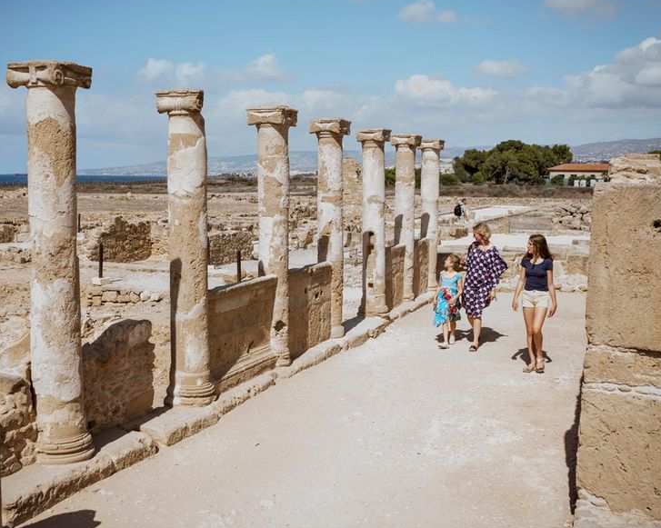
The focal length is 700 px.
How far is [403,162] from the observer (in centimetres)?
1417

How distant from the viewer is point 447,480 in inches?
243

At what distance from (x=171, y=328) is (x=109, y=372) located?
1017 millimetres

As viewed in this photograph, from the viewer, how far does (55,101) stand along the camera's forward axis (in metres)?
5.67

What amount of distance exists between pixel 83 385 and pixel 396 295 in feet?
28.1

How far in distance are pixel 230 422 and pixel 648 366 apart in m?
4.28

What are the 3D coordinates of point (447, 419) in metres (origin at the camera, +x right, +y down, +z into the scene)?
(1.28, 1.70, 7.63)

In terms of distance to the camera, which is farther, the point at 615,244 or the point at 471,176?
the point at 471,176

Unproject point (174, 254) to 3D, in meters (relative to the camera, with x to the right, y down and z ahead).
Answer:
(-1.66, -0.11, 7.34)

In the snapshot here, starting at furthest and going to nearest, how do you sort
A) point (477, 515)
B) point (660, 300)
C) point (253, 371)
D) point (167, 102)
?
point (253, 371) → point (167, 102) → point (477, 515) → point (660, 300)

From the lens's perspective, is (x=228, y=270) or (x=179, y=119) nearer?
(x=179, y=119)

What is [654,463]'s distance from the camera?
477 cm

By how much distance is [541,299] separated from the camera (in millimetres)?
9003

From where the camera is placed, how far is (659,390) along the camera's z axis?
15.5ft

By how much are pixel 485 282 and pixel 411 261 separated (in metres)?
3.84

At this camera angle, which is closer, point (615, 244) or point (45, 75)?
point (615, 244)

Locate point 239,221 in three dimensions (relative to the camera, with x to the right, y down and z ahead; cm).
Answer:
(-434, -204, 3306)

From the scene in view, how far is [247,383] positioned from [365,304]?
4.35 meters

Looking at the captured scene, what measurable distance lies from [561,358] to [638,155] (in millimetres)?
5740

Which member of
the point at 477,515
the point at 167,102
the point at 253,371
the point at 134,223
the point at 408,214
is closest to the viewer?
the point at 477,515

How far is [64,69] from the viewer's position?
5.67 meters

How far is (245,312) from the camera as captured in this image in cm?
846

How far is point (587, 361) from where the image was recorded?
4835 mm
